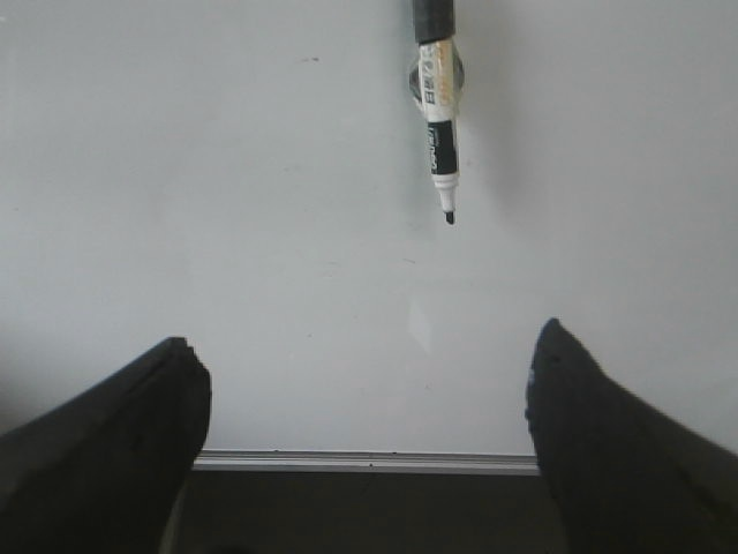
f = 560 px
Are the camera and the spot at x=296, y=275 separated by more than 70 cm?
A. No
B. Yes
=> A
Say how far the spot at x=296, y=275 is from the spot at x=81, y=269.
A. 6.7 cm
B. 1.7 cm
C. 13.1 cm
D. 3.4 cm
=> C
What is the Euclidean distance between the spot at x=315, y=386 and the spot at x=206, y=96?
A. 80.3 cm
B. 20.1 cm
C. 160.5 cm
D. 40.1 cm
=> B
